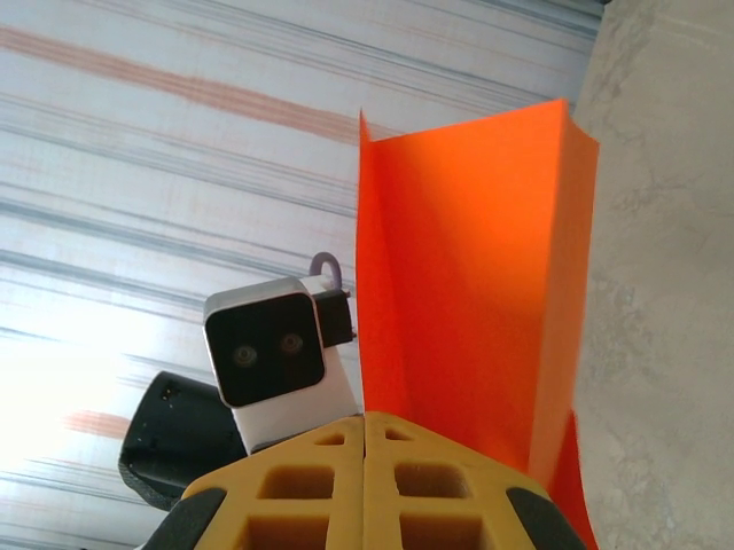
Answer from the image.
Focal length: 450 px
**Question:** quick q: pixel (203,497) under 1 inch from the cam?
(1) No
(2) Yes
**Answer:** (1) No

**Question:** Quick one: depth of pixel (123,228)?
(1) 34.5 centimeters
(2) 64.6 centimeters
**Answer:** (2) 64.6 centimeters

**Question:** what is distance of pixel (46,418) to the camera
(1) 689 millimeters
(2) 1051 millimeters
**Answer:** (1) 689 millimeters

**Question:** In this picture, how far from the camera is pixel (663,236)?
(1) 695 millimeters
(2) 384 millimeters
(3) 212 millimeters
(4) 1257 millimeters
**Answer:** (2) 384 millimeters

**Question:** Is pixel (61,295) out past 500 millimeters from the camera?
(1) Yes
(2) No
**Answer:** (1) Yes

